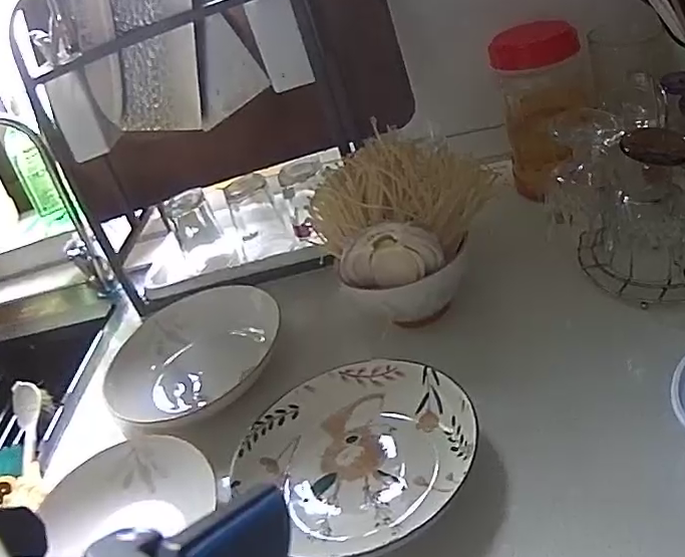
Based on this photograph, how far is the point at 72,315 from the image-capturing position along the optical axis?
0.899 m

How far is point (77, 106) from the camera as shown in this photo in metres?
0.697

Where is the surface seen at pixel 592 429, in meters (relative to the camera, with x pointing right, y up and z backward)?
(0.169, -0.104, -0.480)

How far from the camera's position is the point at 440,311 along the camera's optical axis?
2.070 ft

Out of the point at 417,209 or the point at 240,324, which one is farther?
the point at 240,324

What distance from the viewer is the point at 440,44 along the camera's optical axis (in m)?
0.769

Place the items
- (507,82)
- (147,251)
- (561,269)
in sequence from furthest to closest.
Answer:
(147,251) > (507,82) > (561,269)

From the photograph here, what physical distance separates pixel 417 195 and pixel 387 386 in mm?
169

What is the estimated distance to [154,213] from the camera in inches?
34.47

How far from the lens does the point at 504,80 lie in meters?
0.704

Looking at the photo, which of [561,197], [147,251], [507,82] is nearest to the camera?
[561,197]

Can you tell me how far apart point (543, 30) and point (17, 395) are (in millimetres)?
742

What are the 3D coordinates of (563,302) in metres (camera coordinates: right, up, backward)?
(0.184, -0.020, -0.600)

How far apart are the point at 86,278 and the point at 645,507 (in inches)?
30.44

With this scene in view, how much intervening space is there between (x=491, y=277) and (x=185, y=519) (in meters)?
0.341

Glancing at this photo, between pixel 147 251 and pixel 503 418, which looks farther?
pixel 147 251

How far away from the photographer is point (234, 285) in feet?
2.397

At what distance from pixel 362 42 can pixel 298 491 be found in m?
0.440

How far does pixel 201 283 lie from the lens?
80.0 centimetres

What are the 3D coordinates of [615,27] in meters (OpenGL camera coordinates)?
(0.262, 0.256, -0.677)

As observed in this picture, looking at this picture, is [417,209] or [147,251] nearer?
[417,209]

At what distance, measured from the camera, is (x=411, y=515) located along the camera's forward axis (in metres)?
0.461

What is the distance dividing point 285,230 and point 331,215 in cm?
18.4
